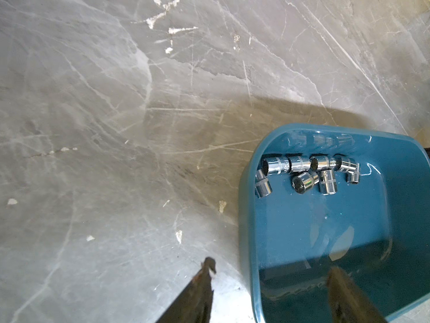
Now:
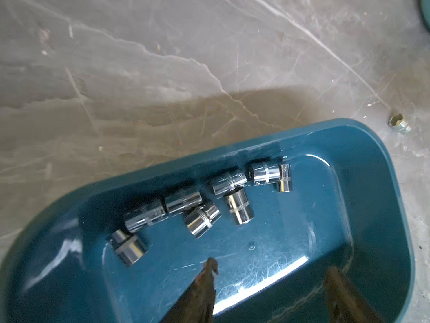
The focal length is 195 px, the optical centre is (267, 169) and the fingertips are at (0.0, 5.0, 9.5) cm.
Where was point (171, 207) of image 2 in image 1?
[293, 165]
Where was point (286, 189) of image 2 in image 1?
[356, 180]
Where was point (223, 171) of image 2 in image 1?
[322, 154]
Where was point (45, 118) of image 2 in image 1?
[226, 85]
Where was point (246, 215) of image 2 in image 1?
[333, 187]
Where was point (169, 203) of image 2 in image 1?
[292, 162]
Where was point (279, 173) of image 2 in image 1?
[355, 167]
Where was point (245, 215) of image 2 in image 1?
[332, 188]
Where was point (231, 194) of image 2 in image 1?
[325, 170]
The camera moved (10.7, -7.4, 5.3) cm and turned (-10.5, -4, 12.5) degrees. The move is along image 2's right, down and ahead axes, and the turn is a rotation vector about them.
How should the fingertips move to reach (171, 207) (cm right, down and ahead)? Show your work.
Same point in image 1: (293, 165)
Lens distortion: small
Corrected for the turn = (293, 165) rotated by (10.5, 4, -12.5) degrees = (302, 121)
Shift in x = 302 - 171 = 131 px
Pixels from centre = 302 - 267 = 35 px
Depth = (focal length * move right - pixels from centre * move ahead) / shift = (195 * 10.7 - 35 * 5.3) / 131 = (2086.5 - 185.5) / 131 = 1901 / 131 = 14.5 cm
Right of the camera = (x - centre x) * depth / focal length = (171 - 267) * 14.5 / 195 = -7.1 cm
Down from the camera = (y - centre y) * depth / focal length = (207 - 169) * 14.5 / 195 = 2.8 cm
From the fingertips = (right, down, depth) - fingertips = (-7.1, 2.8, 14.5) - (0.0, 5.0, 9.5) = (-7.1, -2.2, 5.0) cm
Between the fingers? no
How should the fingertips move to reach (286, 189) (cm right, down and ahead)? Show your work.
Same point in image 1: (356, 180)
Lens distortion: small
Corrected for the turn = (356, 180) rotated by (10.5, 4, -12.5) degrees = (371, 122)
Shift in x = 371 - 286 = 85 px
Pixels from centre = 371 - 267 = 104 px
Depth = (focal length * move right - pixels from centre * move ahead) / shift = (195 * 10.7 - 104 * 5.3) / 85 = (2086.5 - 551.2) / 85 = 1535.3 / 85 = 18.1 cm
Right of the camera ≈ 1.7 cm
Down from the camera ≈ 1.7 cm
From the fingertips = (right, down, depth) - fingertips = (1.7, 1.7, 18.1) - (0.0, 5.0, 9.5) = (1.7, -3.3, 8.6) cm
Between the fingers? no
